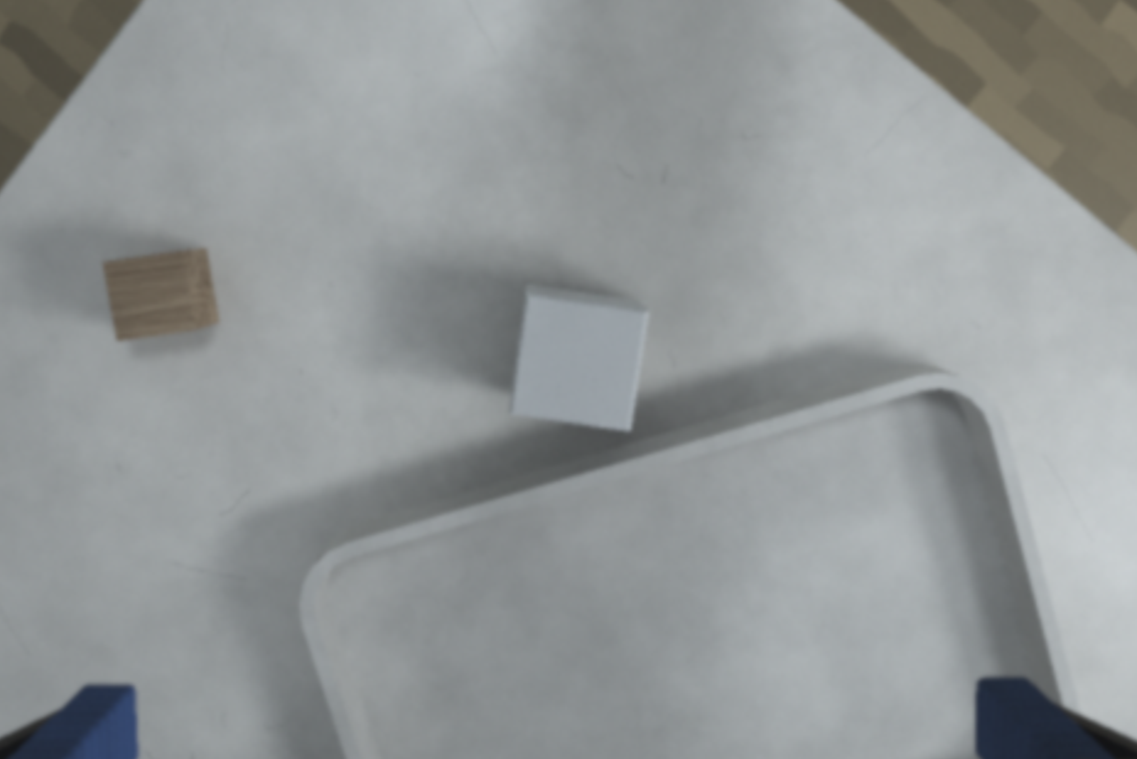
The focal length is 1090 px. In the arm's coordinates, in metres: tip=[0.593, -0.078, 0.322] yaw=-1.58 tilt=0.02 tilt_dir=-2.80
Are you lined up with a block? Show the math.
Block: at (160, 293)
Going straight down, the gripper lands at: (546, 373)
Error right in the image ≈ -0.158 m
Error up in the image ≈ 0.033 m
Image right, in the arm's axes = (cos(yaw), sin(yaw)) = (cos(-1.58), sin(-1.58)) = (-0.009, -1.000)
Image up, in the arm's axes = (-sin(yaw), cos(yaw)) = (1.000, -0.009)
Move = error right × image right + error up × image up = -0.158 × (-0.009, -1.000) + 0.033 × (1.000, -0.009) = (0.034, 0.158) m
Target = tip + move = (0.593, -0.078) + (0.034, 0.158) = (0.627, 0.080) m
Distance to move = √(0.034² + 0.158²) = 0.162 m
Lined up (within 0.02 m)? 0.162 ≥ 0.02, so no
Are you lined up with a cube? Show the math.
Cube: at (578, 357)
Going straight down, the gripper lands at: (546, 373)
Error right in the image ≈ 0.013 m
Error up in the image ≈ 0.006 m
Image right, in the arm's axes = (cos(yaw), sin(yaw)) = (cos(-1.58), sin(-1.58)) = (-0.009, -1.000)
Image up, in the arm's axes = (-sin(yaw), cos(yaw)) = (1.000, -0.009)
Move = error right × image right + error up × image up = 0.013 × (-0.009, -1.000) + 0.006 × (1.000, -0.009) = (0.006, -0.013) m
Target = tip + move = (0.593, -0.078) + (0.006, -0.013) = (0.599, -0.091) m
Distance to move = √(0.006² + (-0.013)²) = 0.014 m
Lined up (within 0.02 m)? 0.014 < 0.02, so yes
